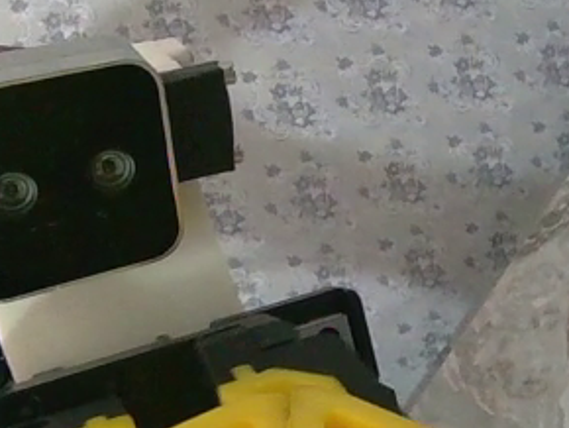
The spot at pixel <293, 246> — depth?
about 0.714 m

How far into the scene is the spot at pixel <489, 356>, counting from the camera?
about 0.634 m

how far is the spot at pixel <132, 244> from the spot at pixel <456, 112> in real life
about 0.599 m

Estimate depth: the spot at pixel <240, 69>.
about 0.668 m

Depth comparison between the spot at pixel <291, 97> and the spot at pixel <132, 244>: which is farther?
the spot at pixel <291, 97>

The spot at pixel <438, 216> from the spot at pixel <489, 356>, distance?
about 0.151 m

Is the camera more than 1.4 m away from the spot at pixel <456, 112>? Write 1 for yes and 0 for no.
0

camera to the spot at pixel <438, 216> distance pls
about 0.733 m

